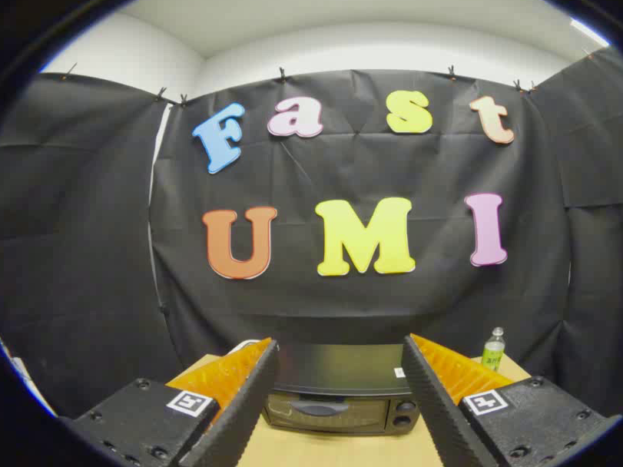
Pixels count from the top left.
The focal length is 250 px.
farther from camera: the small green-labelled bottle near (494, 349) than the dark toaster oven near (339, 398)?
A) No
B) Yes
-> B
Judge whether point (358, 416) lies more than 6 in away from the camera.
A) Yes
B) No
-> A
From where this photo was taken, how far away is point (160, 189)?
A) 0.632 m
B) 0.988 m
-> B
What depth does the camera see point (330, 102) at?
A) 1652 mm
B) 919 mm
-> B
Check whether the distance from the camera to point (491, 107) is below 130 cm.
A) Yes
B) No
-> A
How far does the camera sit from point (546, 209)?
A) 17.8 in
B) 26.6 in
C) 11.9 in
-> B
